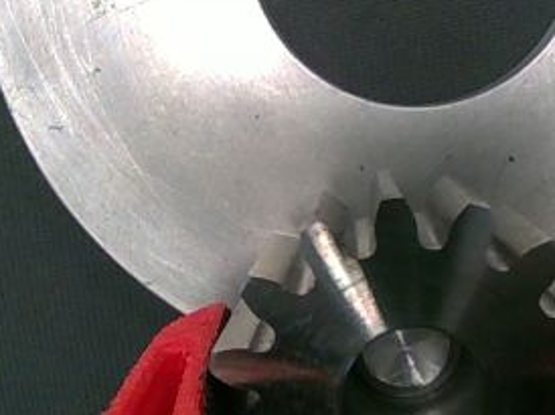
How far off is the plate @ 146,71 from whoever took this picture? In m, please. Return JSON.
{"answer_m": 0.120}
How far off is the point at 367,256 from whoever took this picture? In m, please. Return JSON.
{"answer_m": 0.079}
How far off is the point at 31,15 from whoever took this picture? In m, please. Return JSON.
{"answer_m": 0.120}
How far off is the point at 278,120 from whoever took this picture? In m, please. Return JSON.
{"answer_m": 0.120}
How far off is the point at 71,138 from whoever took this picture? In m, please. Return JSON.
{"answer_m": 0.123}
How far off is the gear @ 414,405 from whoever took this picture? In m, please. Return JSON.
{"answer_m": 0.085}
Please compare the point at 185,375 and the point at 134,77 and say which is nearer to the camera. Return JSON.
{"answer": "point at 185,375"}
